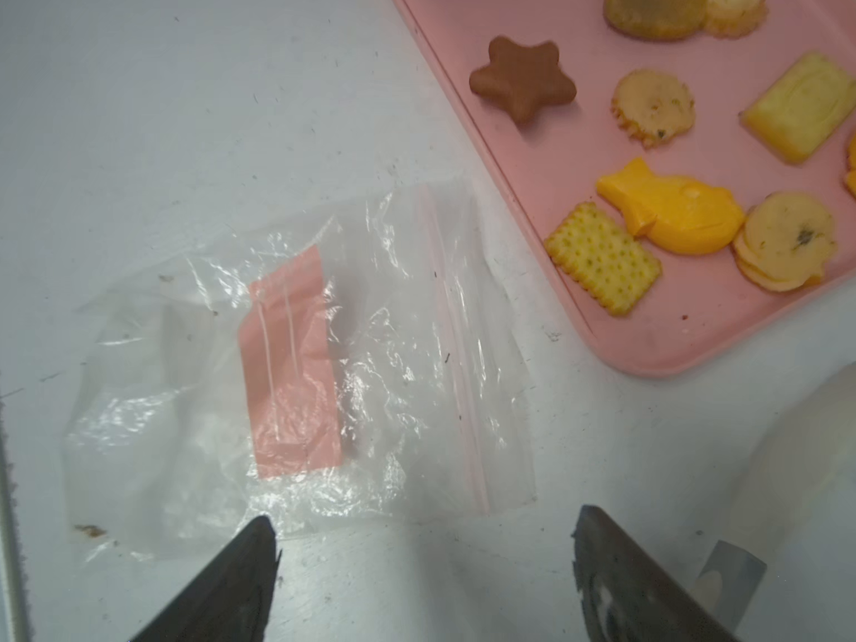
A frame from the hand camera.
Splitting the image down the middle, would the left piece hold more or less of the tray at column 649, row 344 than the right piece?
Less
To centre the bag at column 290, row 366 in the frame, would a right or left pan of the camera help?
Left
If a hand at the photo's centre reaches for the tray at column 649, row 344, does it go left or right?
Right
